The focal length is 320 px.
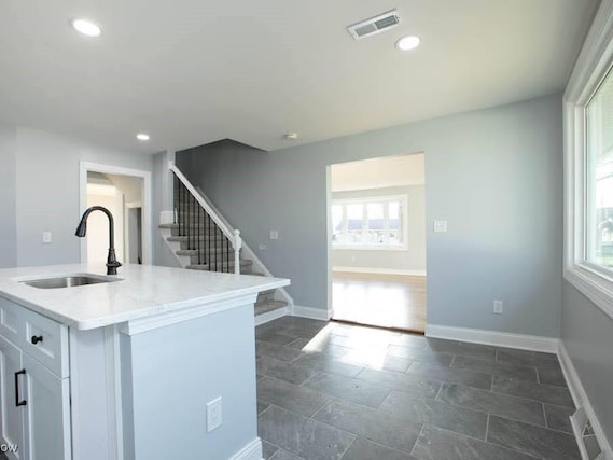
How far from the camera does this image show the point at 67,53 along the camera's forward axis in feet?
6.66

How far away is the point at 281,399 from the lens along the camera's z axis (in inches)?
87.7

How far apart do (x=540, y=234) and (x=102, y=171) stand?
507 centimetres

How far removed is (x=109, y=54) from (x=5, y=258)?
2.81 m

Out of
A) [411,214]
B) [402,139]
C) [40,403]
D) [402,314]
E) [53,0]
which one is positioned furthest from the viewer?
[411,214]

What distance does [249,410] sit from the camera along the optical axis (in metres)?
1.56

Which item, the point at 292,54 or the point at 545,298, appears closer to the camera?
the point at 292,54

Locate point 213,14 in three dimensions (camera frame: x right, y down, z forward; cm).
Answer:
(-49, -115, 171)

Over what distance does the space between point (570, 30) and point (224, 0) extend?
78.0 inches

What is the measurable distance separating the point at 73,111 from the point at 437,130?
3568mm

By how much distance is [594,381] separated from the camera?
6.01 feet

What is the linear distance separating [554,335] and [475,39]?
261 cm

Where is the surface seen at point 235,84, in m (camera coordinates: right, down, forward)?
(-0.55, -1.13, 2.51)

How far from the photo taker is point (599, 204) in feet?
6.95

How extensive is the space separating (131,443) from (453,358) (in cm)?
263

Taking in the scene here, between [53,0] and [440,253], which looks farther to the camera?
[440,253]

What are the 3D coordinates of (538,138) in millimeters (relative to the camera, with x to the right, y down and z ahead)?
(2073, -819, 2914)

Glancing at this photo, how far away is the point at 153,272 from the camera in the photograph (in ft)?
6.74

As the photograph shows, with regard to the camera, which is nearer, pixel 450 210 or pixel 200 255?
pixel 450 210

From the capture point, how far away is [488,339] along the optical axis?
3.18 metres

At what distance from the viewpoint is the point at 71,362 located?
106 centimetres

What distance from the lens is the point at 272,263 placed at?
471cm

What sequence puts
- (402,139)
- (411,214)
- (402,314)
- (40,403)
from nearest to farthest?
(40,403)
(402,139)
(402,314)
(411,214)
